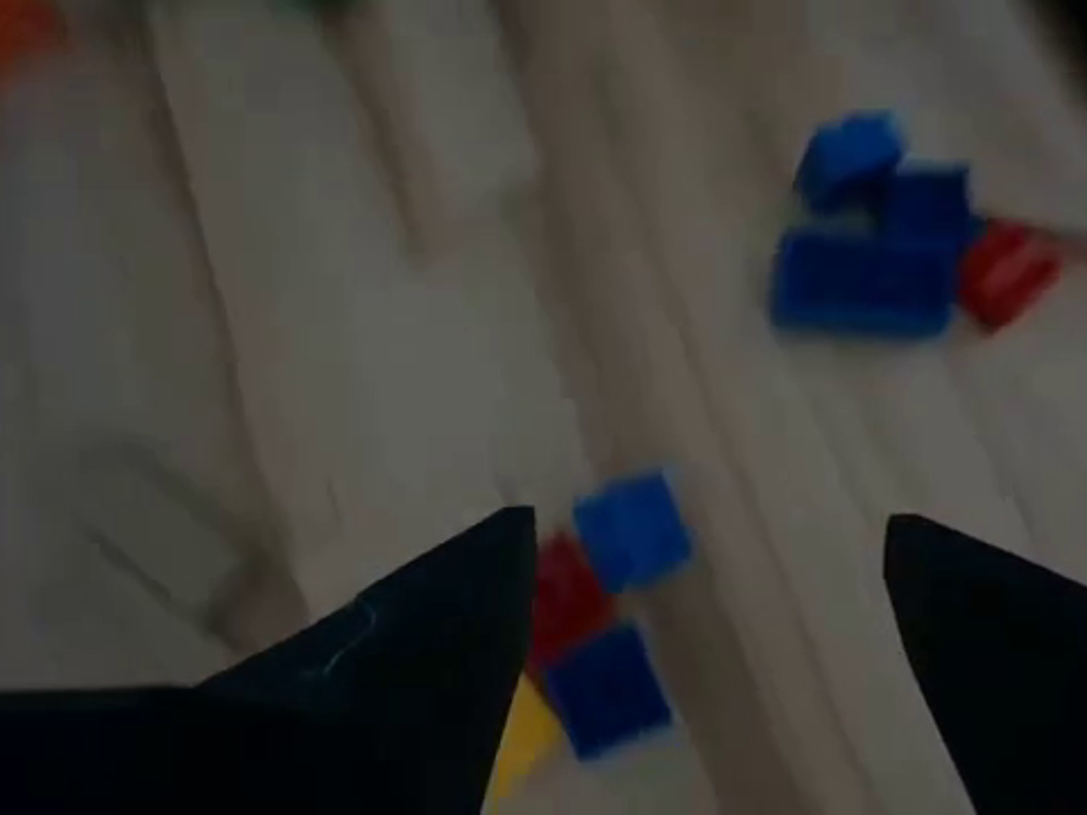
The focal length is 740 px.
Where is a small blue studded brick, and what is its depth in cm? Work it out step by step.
Position in the image: (857, 146)
Opposite edges: (796, 186), (902, 142)
Size in the image = √((902 - 796)² + (186 - 142)²) = 115 px
Physical size ≈ 4.3 cm
Depth = focal length × physical size / size in the image = 740 × 4.3 / 115 = 27.7 cm
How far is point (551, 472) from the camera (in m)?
0.269
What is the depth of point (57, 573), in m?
0.235
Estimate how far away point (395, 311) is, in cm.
28.0
